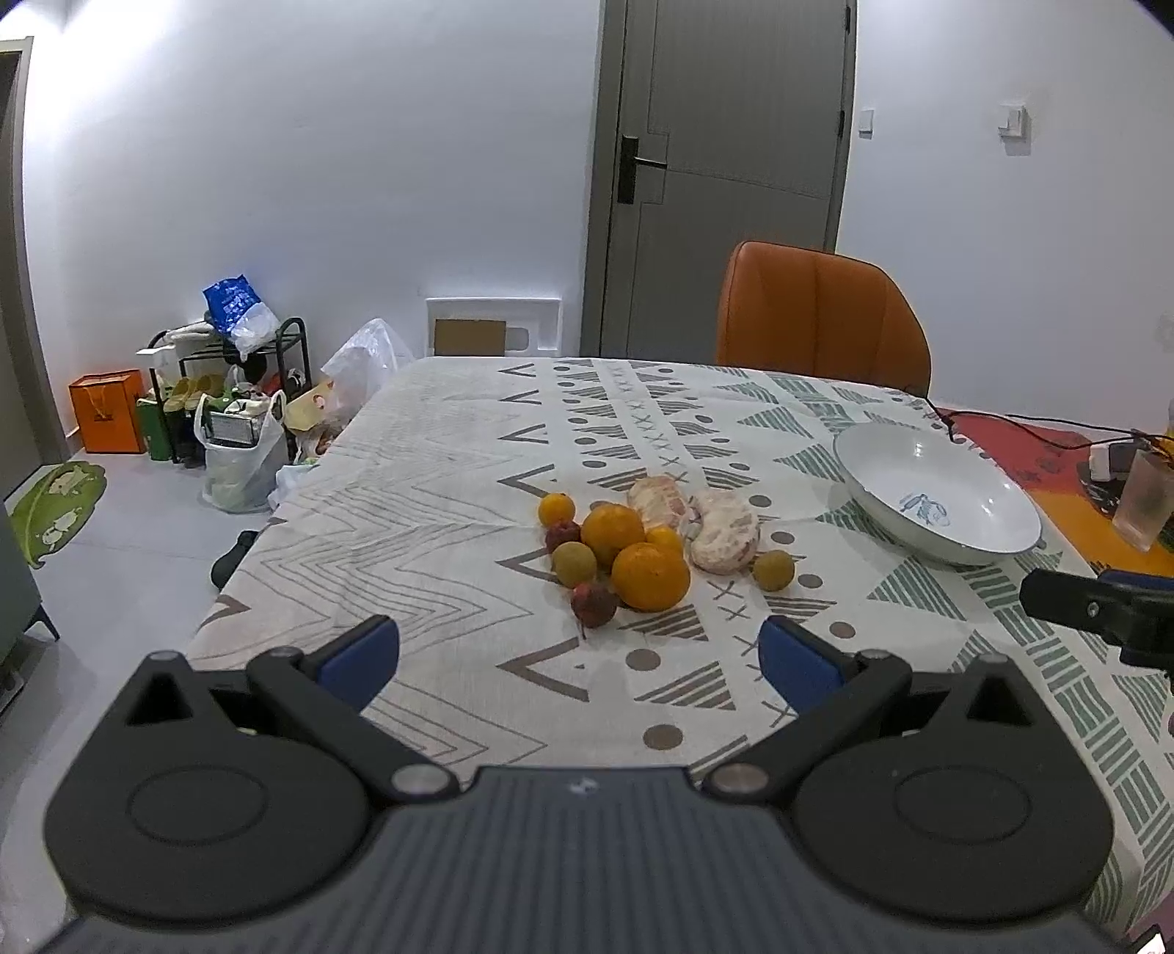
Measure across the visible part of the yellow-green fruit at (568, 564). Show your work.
True size ≈ 2.5 cm
Endpoints: (553, 570), (594, 556)
Apparent size = √((594 - 553)² + (570 - 556)²) = 43 px
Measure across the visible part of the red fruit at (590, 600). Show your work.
True size ≈ 2.5 cm
Endpoints: (578, 585), (608, 621)
Apparent size = √((608 - 578)² + (621 - 585)²) = 47 px
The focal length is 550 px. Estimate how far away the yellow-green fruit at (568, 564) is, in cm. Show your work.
Distance from the camera = focal length · true size / apparent size = 550 · 2.5 / 43 = 32.0 cm
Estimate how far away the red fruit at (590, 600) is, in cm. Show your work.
Distance from the camera = focal length · true size / apparent size = 550 · 2.5 / 47 = 29.3 cm
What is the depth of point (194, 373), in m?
1.682
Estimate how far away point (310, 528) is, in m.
0.336
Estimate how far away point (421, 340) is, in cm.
179.1
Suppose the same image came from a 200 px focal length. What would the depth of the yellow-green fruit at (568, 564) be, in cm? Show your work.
Distance from the camera = focal length · true size / apparent size = 200 · 2.5 / 43 = 11.6 cm
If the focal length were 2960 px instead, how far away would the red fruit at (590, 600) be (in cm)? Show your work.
Distance from the camera = focal length · true size / apparent size = 2960 · 2.5 / 47 = 157.4 cm
